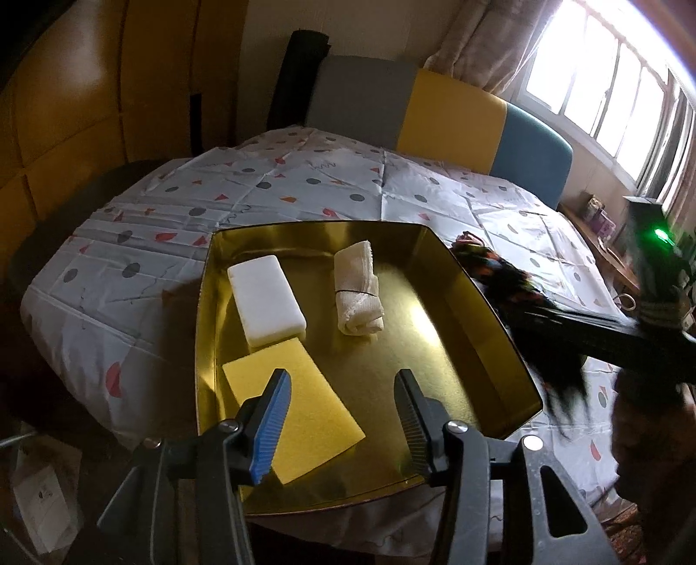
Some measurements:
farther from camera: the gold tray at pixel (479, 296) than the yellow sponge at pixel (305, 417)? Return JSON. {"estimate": true}
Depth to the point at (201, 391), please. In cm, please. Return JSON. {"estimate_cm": 16.4}
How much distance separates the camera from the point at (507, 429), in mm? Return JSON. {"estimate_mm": 204}
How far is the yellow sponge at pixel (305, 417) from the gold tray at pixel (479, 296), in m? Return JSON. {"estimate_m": 0.214}
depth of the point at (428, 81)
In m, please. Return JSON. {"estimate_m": 0.702}
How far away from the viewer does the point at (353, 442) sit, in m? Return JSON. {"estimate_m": 0.170}
